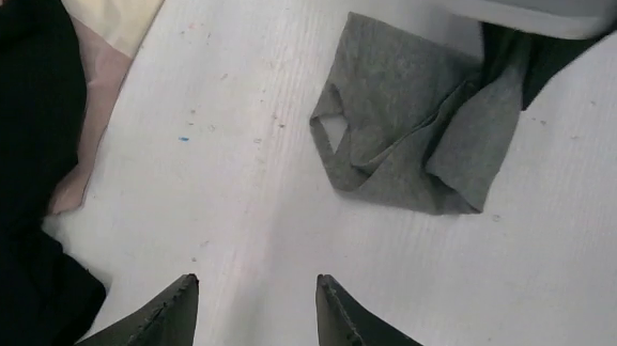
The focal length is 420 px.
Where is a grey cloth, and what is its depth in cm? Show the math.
Location: (422, 145)
Edge pixels: (319, 100), (513, 130)
Apparent size = √((513 - 319)² + (130 - 100)²) = 196 px
Physical size ≈ 11.2 cm
Distance from the camera = focal length · physical size / apparent size = 420 · 11.2 / 196 = 24.0 cm
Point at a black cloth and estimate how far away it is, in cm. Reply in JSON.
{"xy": [14, 300], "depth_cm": 26.1}
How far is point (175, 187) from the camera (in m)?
0.27
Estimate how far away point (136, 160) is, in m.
0.27
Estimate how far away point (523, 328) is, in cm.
25.1
